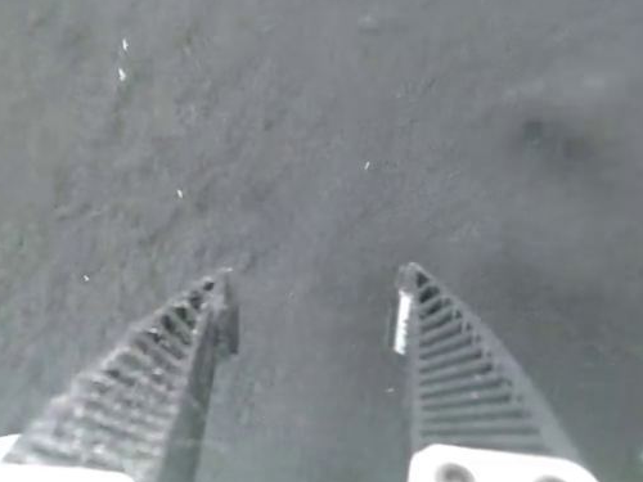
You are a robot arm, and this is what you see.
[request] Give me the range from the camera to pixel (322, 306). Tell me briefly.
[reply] In camera coordinates, pixel (322, 306) has a depth of 0.172 m.
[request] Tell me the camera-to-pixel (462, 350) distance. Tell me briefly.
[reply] The range from the camera to pixel (462, 350) is 0.107 m.
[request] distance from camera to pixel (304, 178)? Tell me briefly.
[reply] In this image, the depth of pixel (304, 178) is roughly 0.178 m.
